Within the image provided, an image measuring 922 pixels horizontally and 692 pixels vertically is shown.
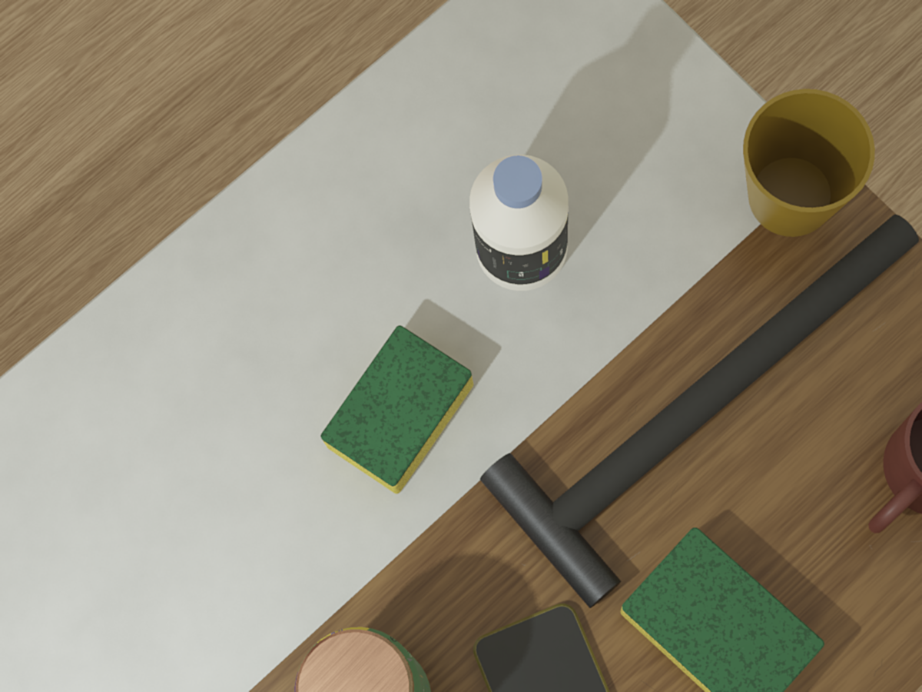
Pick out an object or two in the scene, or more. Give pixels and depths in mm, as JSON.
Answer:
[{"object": "cup", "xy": [805, 160], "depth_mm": 1235}, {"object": "bottle", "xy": [520, 221], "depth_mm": 1121}]

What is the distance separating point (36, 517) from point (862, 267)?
57.4 cm

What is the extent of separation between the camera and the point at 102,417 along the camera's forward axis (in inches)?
48.11

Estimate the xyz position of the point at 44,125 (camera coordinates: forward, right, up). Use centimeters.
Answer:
(203.3, -46.9, 24.8)

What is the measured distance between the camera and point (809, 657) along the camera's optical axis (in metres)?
1.128

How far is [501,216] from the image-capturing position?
1.122m

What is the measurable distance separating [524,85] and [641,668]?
1.343 feet

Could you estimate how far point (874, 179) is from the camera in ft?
6.457

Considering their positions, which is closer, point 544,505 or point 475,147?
point 544,505

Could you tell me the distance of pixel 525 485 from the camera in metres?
1.169

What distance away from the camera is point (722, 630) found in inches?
44.67

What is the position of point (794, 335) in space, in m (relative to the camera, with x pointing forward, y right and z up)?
(1.187, 0.219, 0.007)

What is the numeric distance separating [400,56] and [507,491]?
32.5 cm

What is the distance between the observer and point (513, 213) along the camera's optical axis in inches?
43.97

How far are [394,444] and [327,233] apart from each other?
0.167m

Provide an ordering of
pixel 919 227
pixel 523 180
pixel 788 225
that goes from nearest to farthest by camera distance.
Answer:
pixel 523 180
pixel 788 225
pixel 919 227

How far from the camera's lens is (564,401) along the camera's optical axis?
1.208 meters

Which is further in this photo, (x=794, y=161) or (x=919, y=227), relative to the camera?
(x=919, y=227)
